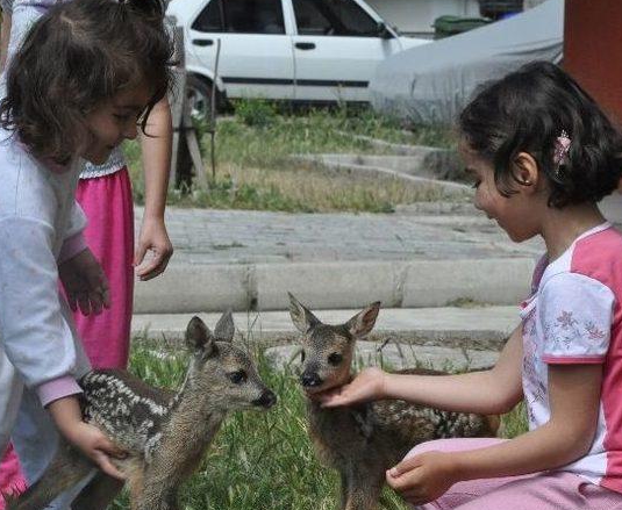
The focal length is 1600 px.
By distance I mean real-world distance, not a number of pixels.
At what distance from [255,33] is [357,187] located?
9.42 m

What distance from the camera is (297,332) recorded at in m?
6.95

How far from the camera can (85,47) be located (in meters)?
3.37

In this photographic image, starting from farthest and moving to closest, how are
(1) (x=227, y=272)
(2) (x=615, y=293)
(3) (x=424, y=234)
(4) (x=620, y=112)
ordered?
(4) (x=620, y=112) > (3) (x=424, y=234) > (1) (x=227, y=272) > (2) (x=615, y=293)

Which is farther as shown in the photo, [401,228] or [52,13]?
[401,228]

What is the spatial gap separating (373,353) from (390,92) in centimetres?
1264

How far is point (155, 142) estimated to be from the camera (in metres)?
4.33

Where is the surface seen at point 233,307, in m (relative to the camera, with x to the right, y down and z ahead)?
(-0.38, 0.26, 7.89)

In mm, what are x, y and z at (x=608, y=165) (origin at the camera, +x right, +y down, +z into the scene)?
(622, -187, 3349)

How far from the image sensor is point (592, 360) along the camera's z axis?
328cm

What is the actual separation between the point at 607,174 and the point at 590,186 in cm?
4

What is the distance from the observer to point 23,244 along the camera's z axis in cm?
337

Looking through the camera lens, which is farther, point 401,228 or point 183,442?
point 401,228

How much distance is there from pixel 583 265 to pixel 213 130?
969 centimetres

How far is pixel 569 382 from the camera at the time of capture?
331 centimetres

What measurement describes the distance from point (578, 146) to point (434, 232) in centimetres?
665

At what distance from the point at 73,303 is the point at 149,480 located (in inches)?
23.0

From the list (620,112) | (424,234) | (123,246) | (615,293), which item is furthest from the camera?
(620,112)

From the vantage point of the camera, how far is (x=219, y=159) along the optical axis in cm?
1427

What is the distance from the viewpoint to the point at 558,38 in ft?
58.8

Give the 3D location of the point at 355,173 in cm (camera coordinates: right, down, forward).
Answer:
(37, -69, 1361)

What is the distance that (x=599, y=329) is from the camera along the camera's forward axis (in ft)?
10.8
